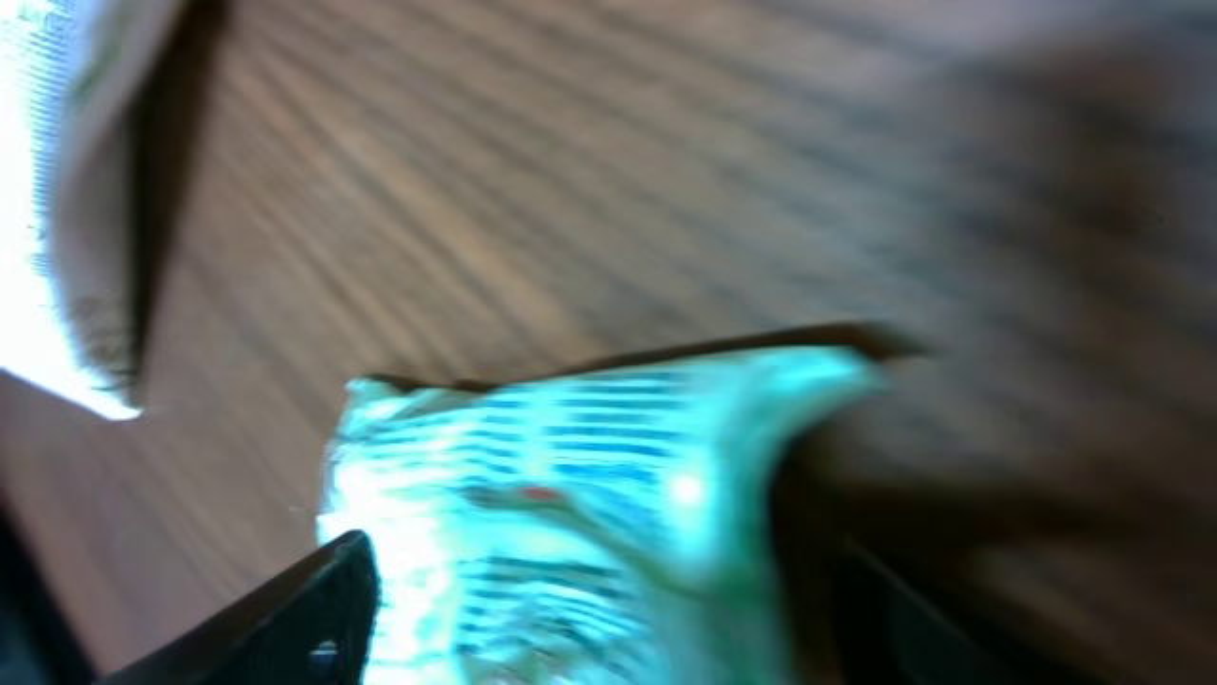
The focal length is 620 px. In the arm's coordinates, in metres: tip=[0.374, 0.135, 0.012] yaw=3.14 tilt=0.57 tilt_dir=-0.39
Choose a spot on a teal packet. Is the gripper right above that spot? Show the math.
Teal packet: pixel (556, 495)
Spot straight below the gripper: (608, 560)
Offset right in the image ~ -0.011 m
Offset up in the image ~ 0.007 m
Image right, in the arm's axes = (cos(yaw), sin(yaw)) = (cos(3.14), sin(3.14)) = (-1.000, 0.002)
Image up, in the arm's axes = (-sin(yaw), cos(yaw)) = (-0.002, -1.000)
Move = offset right * image right + offset up * image up = -0.011 * (-1.000, 0.002) + 0.007 * (-0.002, -1.000) = (0.011, -0.007) m
Goal = tip + move = (0.374, 0.135) + (0.011, -0.007) = (0.385, 0.128) m
Length of the move = sqrt(0.011**2 + (-0.007)**2) = 0.013 m
Lined up (within 0.02 m)? 0.013 < 0.02, so yes
